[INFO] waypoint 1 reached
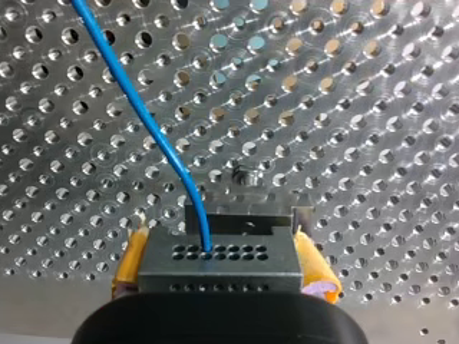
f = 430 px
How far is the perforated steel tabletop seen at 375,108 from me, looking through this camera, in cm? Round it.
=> 25 centimeters
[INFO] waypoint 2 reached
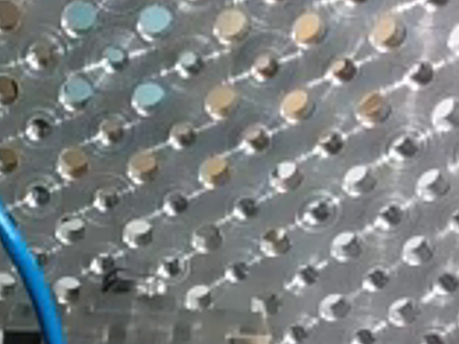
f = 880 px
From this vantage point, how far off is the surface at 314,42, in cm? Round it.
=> 24 centimeters
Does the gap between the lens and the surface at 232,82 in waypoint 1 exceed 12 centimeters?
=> yep
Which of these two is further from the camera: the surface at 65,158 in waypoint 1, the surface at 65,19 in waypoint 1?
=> the surface at 65,158 in waypoint 1
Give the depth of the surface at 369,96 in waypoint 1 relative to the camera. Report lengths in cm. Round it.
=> 24 centimeters
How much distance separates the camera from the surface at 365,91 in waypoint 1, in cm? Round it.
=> 24 centimeters
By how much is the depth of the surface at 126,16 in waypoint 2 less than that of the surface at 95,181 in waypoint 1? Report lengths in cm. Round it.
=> 4 centimeters
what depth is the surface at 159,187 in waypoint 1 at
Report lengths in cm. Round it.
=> 27 centimeters
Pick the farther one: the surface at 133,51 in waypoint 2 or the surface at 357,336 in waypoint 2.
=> the surface at 357,336 in waypoint 2
